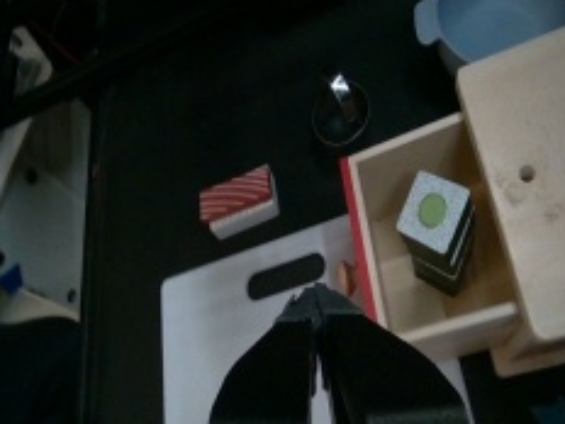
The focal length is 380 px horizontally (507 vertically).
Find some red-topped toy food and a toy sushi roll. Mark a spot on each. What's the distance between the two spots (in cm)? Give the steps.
Red-topped toy food: at (239, 196), depth: about 38.9 cm
Toy sushi roll: at (434, 215), depth: about 26.3 cm
Gap in the image plane: about 15.4 cm
Depth gap = 38.9 - 26.3 = 12.6 cm
Distance = sqrt(gap in the image plane^2 + depth gap^2) = sqrt(15.4^2 + 12.6^2) = 19.9 cm
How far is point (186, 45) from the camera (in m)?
0.513
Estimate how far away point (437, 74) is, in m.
0.402
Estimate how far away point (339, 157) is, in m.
0.403
